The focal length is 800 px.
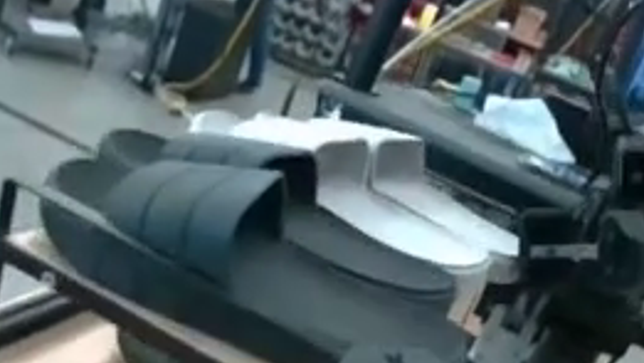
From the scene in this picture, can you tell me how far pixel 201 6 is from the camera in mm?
3834

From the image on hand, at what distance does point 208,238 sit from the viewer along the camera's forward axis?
0.39 meters

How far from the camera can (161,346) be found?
0.39 m

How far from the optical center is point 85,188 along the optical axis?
0.43 metres

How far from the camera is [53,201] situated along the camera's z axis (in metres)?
0.40

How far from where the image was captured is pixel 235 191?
41.4 cm
